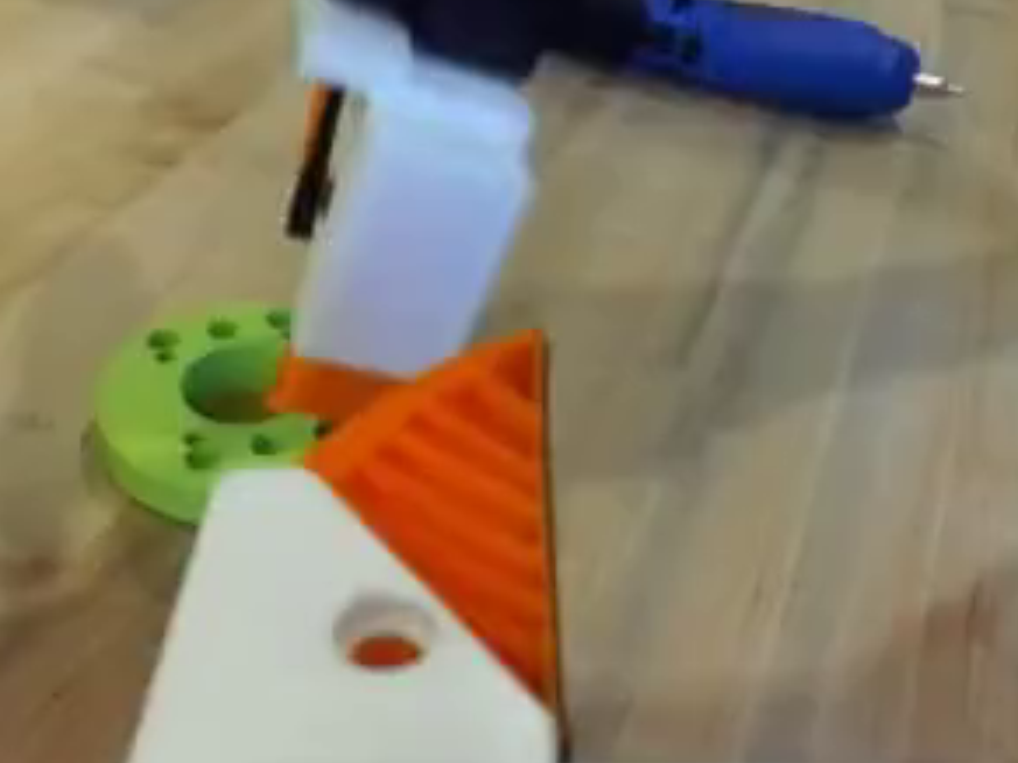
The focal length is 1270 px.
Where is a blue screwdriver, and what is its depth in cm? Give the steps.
Pixel: (809, 64)
Opposite edges: (789, 109), (806, 13)
Size in the image = √((806 - 789)² + (109 - 13)²) = 97 px
Actual size ≈ 4.5 cm
Distance from the camera = focal length × actual size / size in the image = 1270 × 4.5 / 97 = 58.9 cm
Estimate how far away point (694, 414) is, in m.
0.436
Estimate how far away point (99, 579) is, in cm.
35.3
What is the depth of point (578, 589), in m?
0.369
